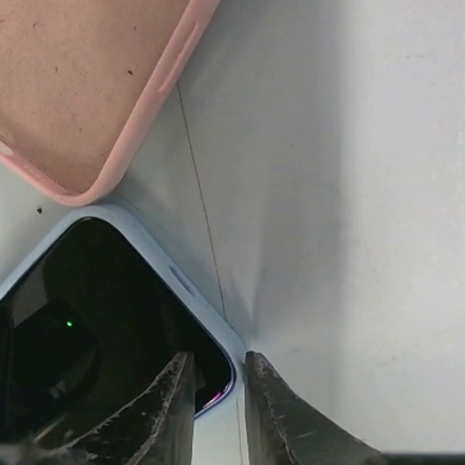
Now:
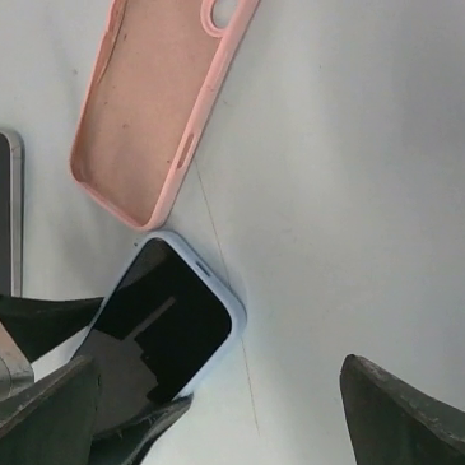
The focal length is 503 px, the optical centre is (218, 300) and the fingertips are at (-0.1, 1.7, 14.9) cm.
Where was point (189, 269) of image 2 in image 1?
[157, 278]
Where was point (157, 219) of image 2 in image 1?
[105, 185]
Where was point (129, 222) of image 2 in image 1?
[38, 181]
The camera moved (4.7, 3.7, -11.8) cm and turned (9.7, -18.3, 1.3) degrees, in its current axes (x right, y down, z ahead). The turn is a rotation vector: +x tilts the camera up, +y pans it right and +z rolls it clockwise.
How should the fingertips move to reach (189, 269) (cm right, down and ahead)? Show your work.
Same point in image 1: (157, 278)
Lens distortion: small
Corrected for the turn = (157, 278) rotated by (-9.7, 18.3, -1.3) degrees = (320, 364)
Disparity in x = 320 - 189 = 131 px
Pixels from centre = 320 - 218 = 102 px
Depth = (focal length · move right - pixels from centre · move ahead) / disparity = (503 · 4.7 - 102 · (-11.8)) / 131 = (2364.1 - (-1203.6)) / 131 = 3567.7 / 131 = 27.2 cm
Right of the camera = (x - centre x) · depth / focal length = (189 - 218) · 27.2 / 503 = -1.6 cm
Down from the camera = (y - centre y) · depth / focal length = (269 - 300) · 27.2 / 503 = -1.7 cm
Offset = (right, down, depth) - fingertips = (-1.6, -1.7, 27.2) - (-0.1, 1.7, 14.9) = (-1.5, -3.4, 12.3) cm
Would closing now pinch that exact spot? no
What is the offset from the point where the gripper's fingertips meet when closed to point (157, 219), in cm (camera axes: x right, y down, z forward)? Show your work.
Same point in image 1: (105, 185)
Lens distortion: small
Corrected for the turn = (105, 185) rotated by (-9.7, 18.3, -1.3) degrees = (267, 275)
Disparity in x = 267 - 157 = 110 px
Pixels from centre = 267 - 218 = 49 px
Depth = (focal length · move right - pixels from centre · move ahead) / disparity = (503 · 4.7 - 49 · (-11.8)) / 110 = (2364.1 - (-578.2)) / 110 = 2942.3 / 110 = 26.7 cm
Right of the camera = (x - centre x) · depth / focal length = (157 - 218) · 26.7 / 503 = -3.2 cm
Down from the camera = (y - centre y) · depth / focal length = (219 - 300) · 26.7 / 503 = -4.3 cm
Offset = (right, down, depth) - fingertips = (-3.2, -4.3, 26.7) - (-0.1, 1.7, 14.9) = (-3.1, -6.0, 11.8) cm
Would closing now pinch that exact spot? no
